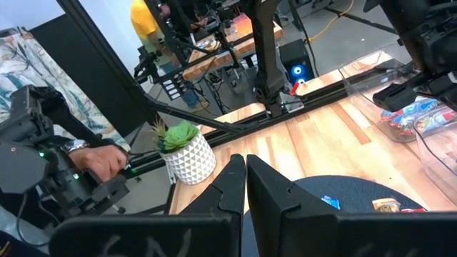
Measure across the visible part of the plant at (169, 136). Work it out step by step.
Physical size ~ 11.6 cm
Edge pixels: (154, 137), (194, 136)
Size in pixels = sqrt((194 - 154)**2 + (137 - 136)**2) = 40 px
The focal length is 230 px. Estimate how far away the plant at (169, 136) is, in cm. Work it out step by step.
Distance from the camera = focal length * physical size / size in pixels = 230 * 11.6 / 40 = 66.7 cm
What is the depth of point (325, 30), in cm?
341.4
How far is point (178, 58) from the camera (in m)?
1.843
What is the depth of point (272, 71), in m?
0.629
